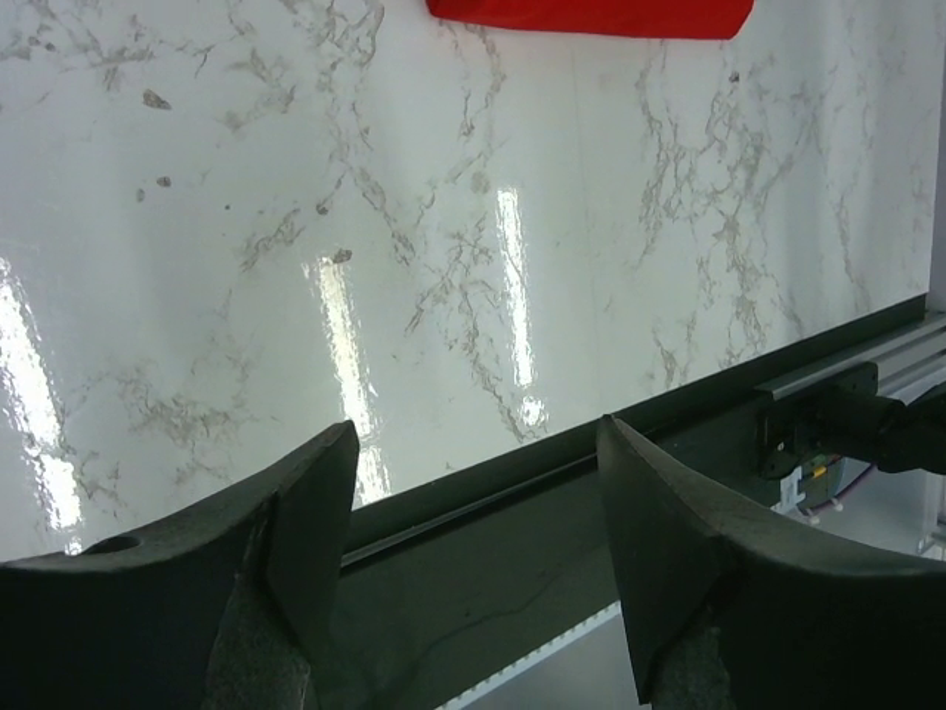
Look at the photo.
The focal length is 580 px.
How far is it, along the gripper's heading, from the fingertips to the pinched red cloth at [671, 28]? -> Around 13.2 in to go.
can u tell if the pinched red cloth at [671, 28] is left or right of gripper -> For the pinched red cloth at [671, 28], it's right.
